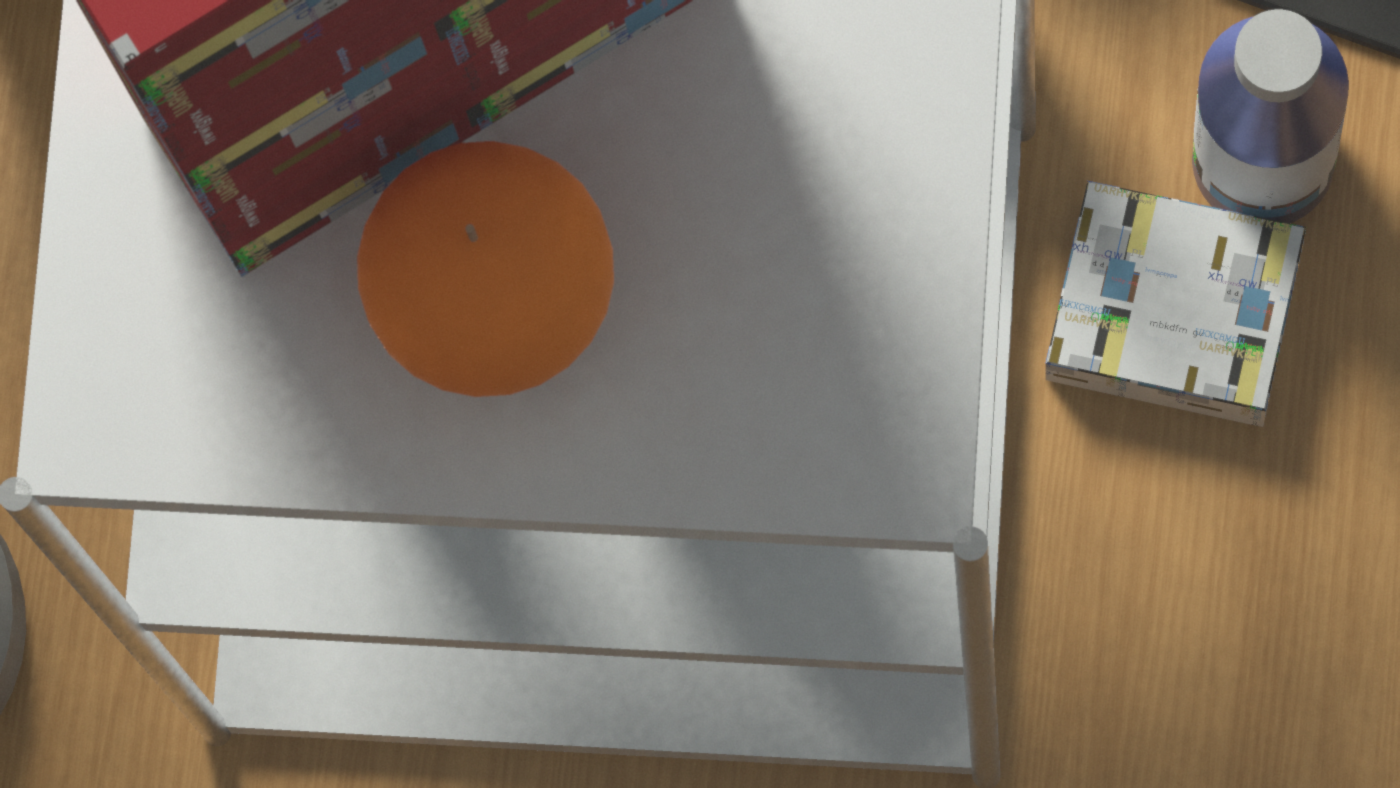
What's the depth of the point at (1014, 170) in this frame? No need to be exact.
Answer: approx. 2.0 m
What's the distance to the box at pixel (1175, 303) from the camera position? No need to be exact.
Answer: approx. 2.0 m
How far does the point at (1081, 90) lie from the point of view of this shot? No need to be exact.
Answer: approx. 2.0 m
